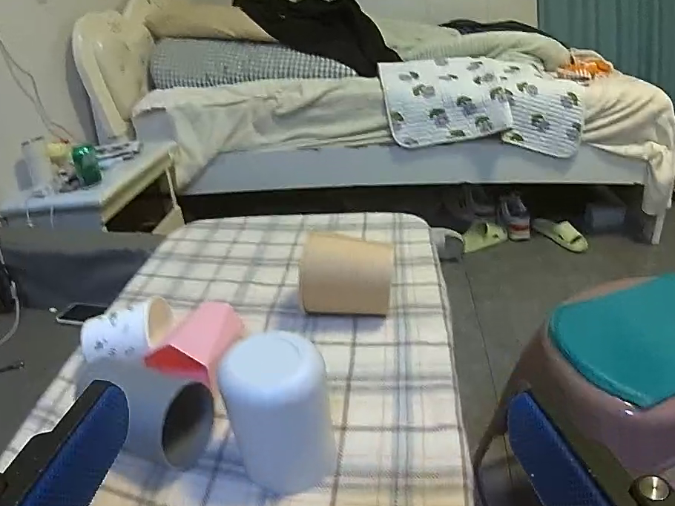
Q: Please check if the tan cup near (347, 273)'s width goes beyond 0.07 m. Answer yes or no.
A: Yes
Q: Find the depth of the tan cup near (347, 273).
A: About 43.3 cm
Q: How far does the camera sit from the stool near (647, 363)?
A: About 40.0 cm
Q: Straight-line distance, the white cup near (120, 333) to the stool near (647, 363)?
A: About 54.7 cm
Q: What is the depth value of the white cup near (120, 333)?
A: About 38.6 cm
